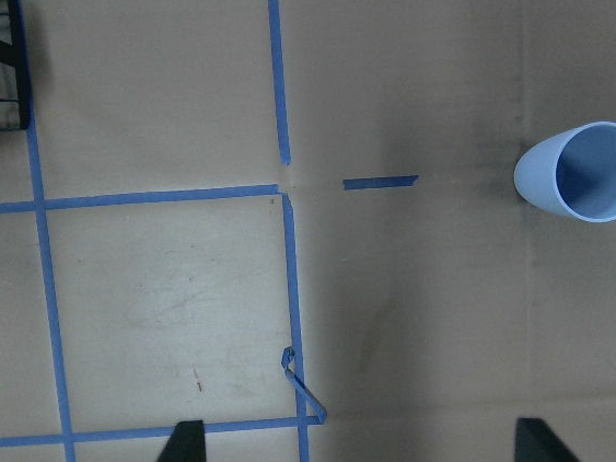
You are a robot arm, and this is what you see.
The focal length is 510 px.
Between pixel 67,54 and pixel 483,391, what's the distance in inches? 20.8
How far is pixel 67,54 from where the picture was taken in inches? 19.2
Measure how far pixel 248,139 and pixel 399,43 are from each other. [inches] 6.8
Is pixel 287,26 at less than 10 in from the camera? no
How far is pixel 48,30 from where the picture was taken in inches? 19.2
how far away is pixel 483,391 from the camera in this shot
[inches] 20.3
